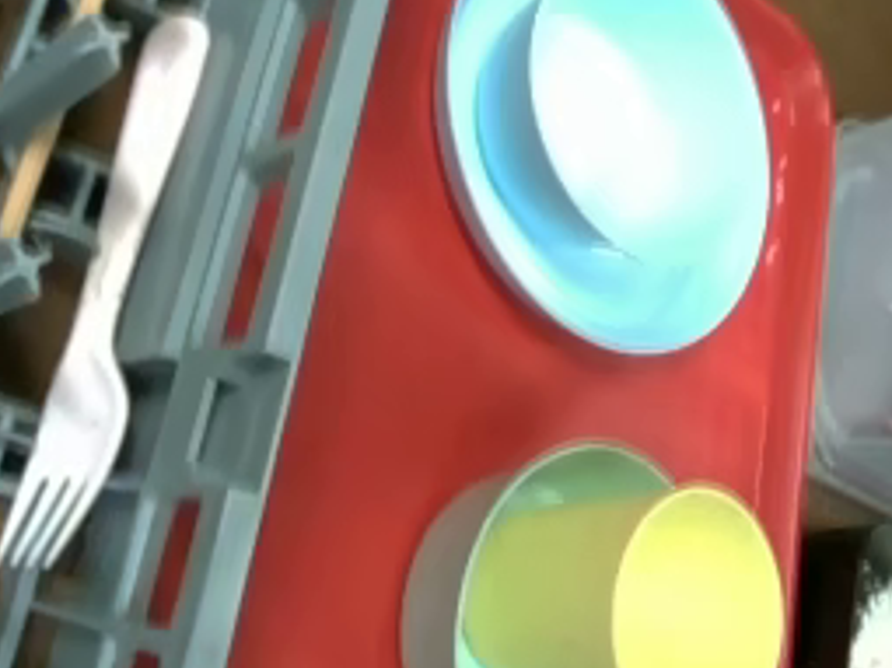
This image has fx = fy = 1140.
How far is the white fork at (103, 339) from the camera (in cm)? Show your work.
Actual size ≈ 15.8 cm
Edges: (38, 568), (196, 17)
Size in pixels = √((196 − 38)² + (568 − 17)²) = 573 px
Distance = focal length × actual size / size in pixels = 1140 × 15.8 / 573 = 31.4 cm
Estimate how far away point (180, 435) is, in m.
0.26
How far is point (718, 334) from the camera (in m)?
0.50
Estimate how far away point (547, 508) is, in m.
0.36
